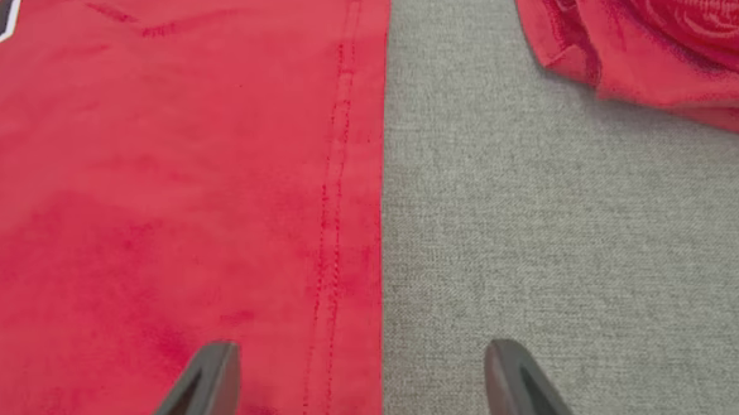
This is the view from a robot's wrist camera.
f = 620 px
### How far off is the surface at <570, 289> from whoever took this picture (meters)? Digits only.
0.17

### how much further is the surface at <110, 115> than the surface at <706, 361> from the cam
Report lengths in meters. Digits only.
0.05

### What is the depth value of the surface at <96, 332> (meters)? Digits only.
0.16

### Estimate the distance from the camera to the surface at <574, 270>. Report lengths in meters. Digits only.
0.18

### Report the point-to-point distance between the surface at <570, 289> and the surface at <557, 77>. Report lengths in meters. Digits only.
0.09

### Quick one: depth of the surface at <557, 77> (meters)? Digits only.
0.23

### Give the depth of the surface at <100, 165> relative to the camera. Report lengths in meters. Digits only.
0.19

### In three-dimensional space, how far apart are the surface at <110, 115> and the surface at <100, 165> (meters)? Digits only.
0.02

